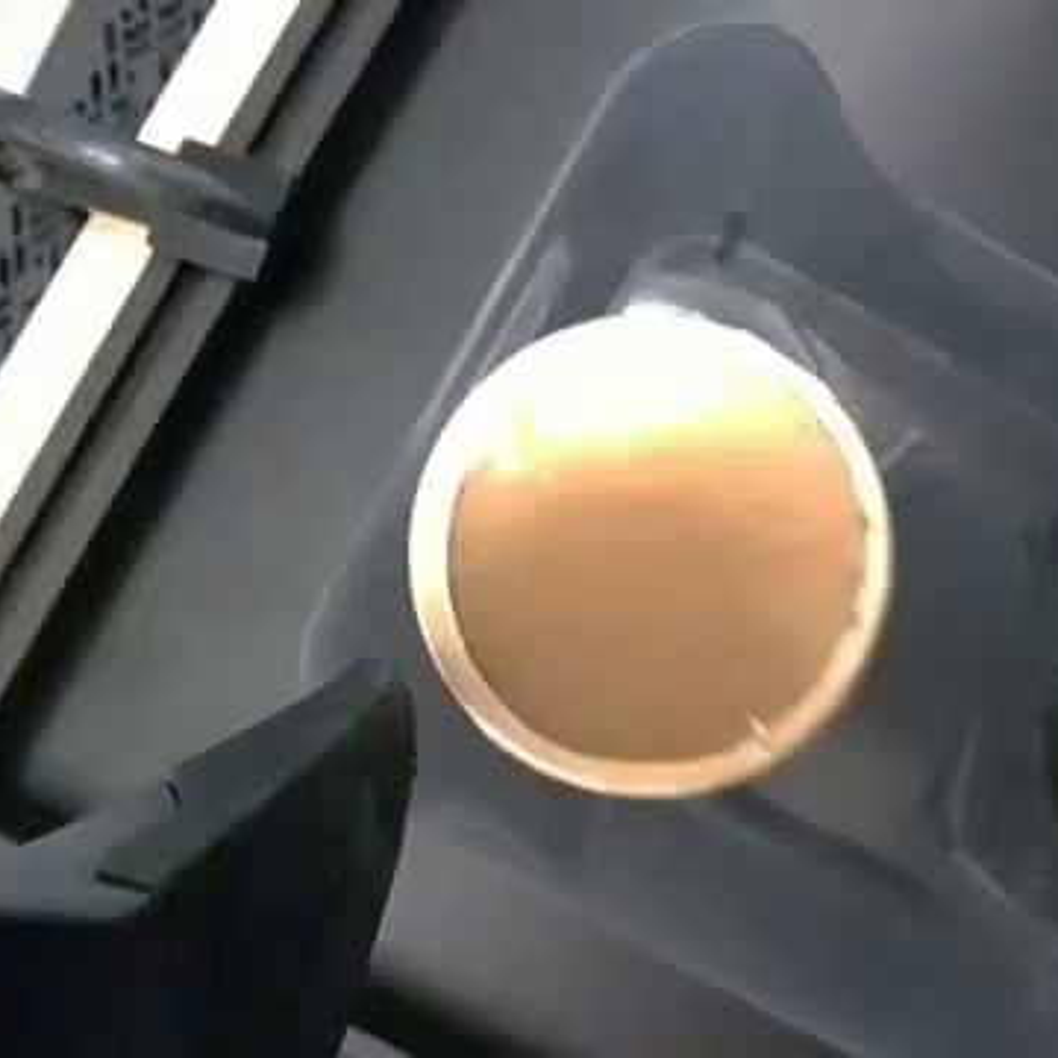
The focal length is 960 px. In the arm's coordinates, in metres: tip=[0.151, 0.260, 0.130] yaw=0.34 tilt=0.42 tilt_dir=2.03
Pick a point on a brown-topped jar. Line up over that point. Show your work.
Brown-topped jar: pixel (653, 553)
Spot straight below the gripper: (723, 697)
Offset right in the image ≈ -0.009 m
Offset up in the image ≈ 0.018 m
Image right, in the arm's axes = (cos(yaw), sin(yaw)) = (cos(0.34), sin(0.34)) = (0.943, 0.333)
Image up, in the arm's axes = (-sin(yaw), cos(yaw)) = (-0.333, 0.943)
Move = offset right × image right + offset up × image up = -0.009 × (0.943, 0.333) + 0.018 × (-0.333, 0.943) = (-0.014, 0.014) m
New position = tip + move = (0.151, 0.260) + (-0.014, 0.014) = (0.137, 0.274) m
Length of the move = √((-0.014)² + 0.014²) = 0.01980 m
Lined up already (within 0.02 m)? 0.01980 < 0.02, so yes
